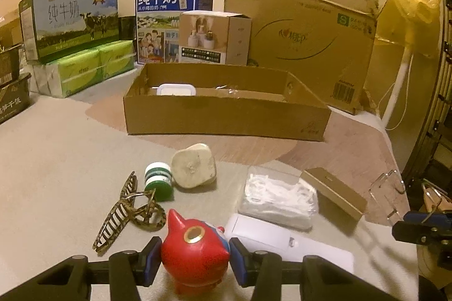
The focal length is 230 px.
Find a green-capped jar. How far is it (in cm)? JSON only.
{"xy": [157, 181], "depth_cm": 24.0}
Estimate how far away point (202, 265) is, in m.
0.123
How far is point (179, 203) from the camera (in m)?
0.256
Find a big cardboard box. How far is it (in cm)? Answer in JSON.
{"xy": [305, 40], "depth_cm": 44.4}
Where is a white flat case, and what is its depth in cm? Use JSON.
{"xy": [283, 243], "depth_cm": 20.1}
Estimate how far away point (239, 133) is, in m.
0.359
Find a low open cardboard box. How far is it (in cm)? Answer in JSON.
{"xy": [227, 120], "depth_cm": 34.1}
